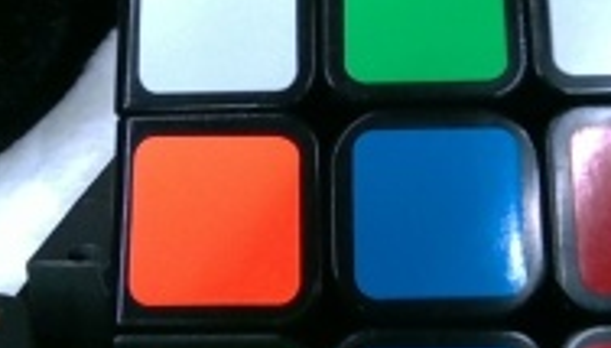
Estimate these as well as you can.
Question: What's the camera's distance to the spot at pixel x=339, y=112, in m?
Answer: roughly 0.073 metres

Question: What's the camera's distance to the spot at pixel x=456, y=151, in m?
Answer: roughly 0.070 metres

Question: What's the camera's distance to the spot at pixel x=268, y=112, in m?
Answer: roughly 0.073 metres

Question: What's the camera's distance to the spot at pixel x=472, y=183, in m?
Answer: roughly 0.069 metres

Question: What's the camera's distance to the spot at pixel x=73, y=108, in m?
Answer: roughly 0.112 metres

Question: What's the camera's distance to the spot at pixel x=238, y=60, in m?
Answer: roughly 0.074 metres

